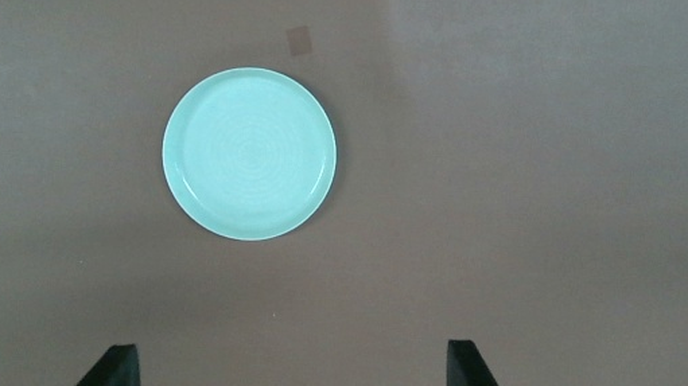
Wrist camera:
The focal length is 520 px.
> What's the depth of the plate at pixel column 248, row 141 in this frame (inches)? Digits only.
22.5
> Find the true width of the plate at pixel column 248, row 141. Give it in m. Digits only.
0.187
